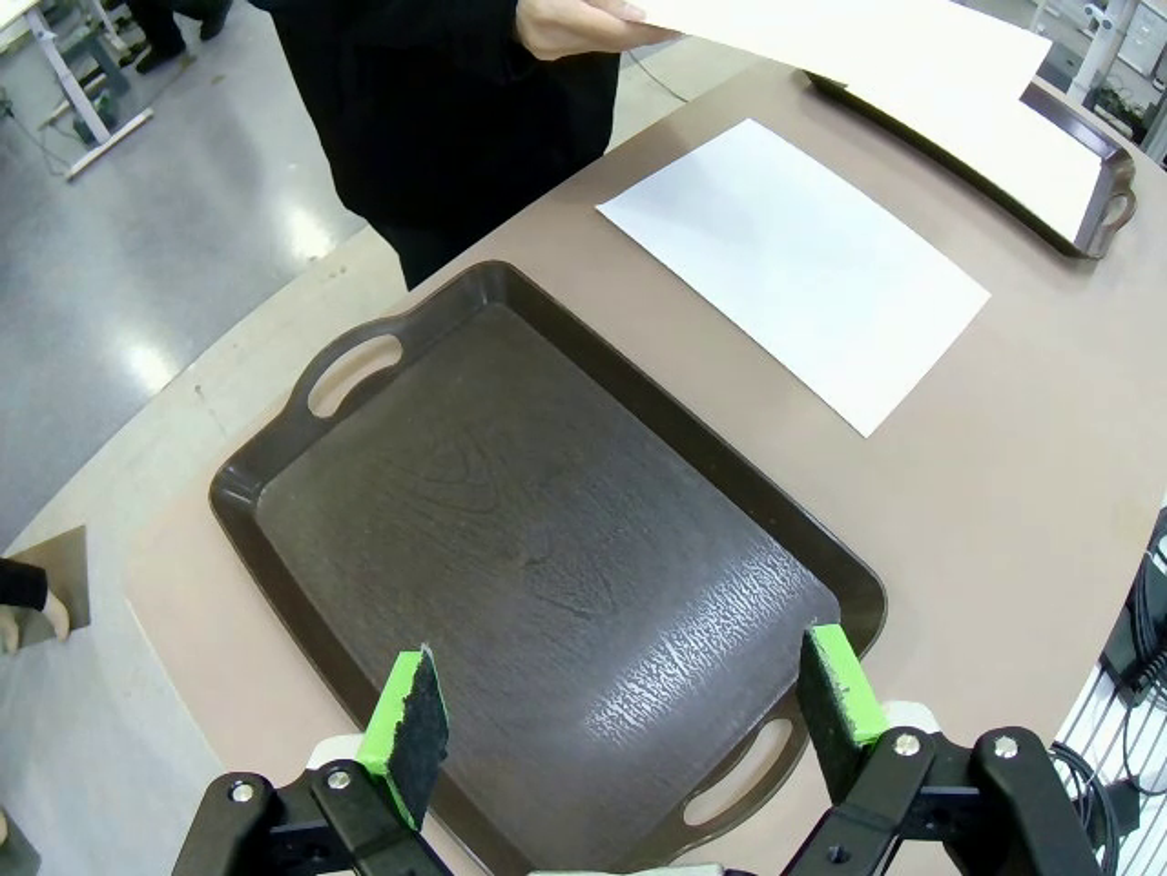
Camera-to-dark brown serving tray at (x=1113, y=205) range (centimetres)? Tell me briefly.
The depth is 52.6 centimetres.
